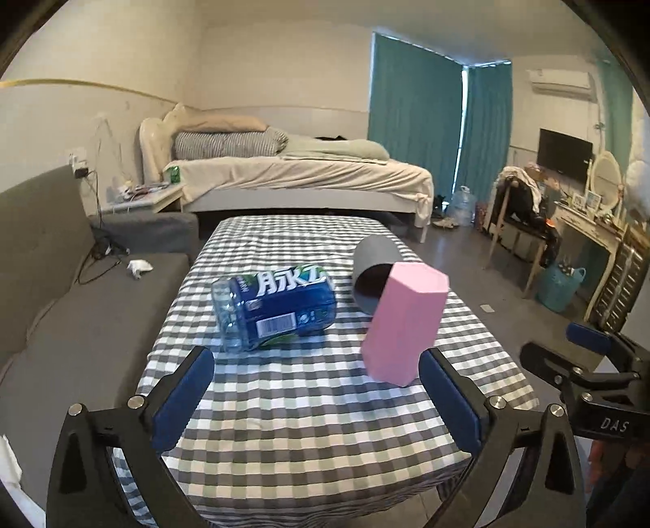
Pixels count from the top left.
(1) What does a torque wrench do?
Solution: It tightens a bolt or nut to a set amount of turning force.
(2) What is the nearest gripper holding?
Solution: Nothing
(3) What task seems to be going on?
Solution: The open gripper seems to be about to handle the objects on the table, though the exact task isn't clear.
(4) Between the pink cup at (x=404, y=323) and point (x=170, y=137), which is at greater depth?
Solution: point (x=170, y=137)
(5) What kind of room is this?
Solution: A bedroom with a sofa
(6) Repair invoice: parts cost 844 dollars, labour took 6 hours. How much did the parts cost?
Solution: 844 dollars
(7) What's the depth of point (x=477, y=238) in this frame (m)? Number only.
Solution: 2.24
